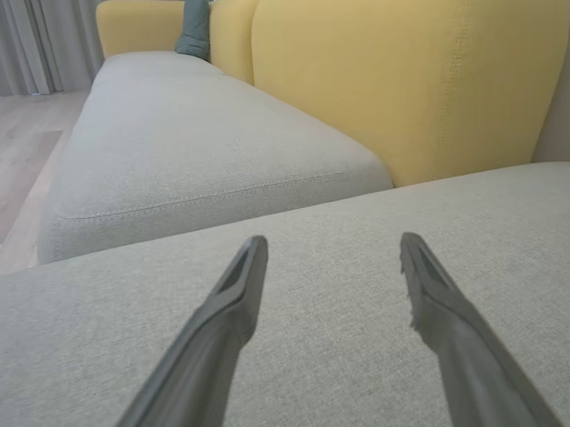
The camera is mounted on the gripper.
quick q: the yellow backrest located at 407,70 under 30 cm from the cam? Yes or no? Answer: No
Along the viewing direction, how far away is the surface at 12,54? (Unit: cm) Reply in plain English. Answer: About 289.0 cm.
If you measured from the camera, would the surface at 377,155 or the surface at 196,179 be closer? Reply in plain English. Answer: That would be the surface at 196,179.
Tell me the distance between the surface at 318,58 and the yellow backrest located at 407,70. (Unit: cm) Reply in plain English. Answer: Around 37.0 cm.
Looking at this photo, what's the depth of the surface at 318,58? (Unit: cm) Reply in plain English. Answer: About 88.8 cm from the camera.
Give an estimate of the distance between the surface at 324,1 and the surface at 12,54. (Unit: cm) Reply in plain English. Answer: Close to 315.6 cm.
Is the gap between the camera and the surface at 324,1 smaller than 100 cm? Yes or no? Answer: Yes
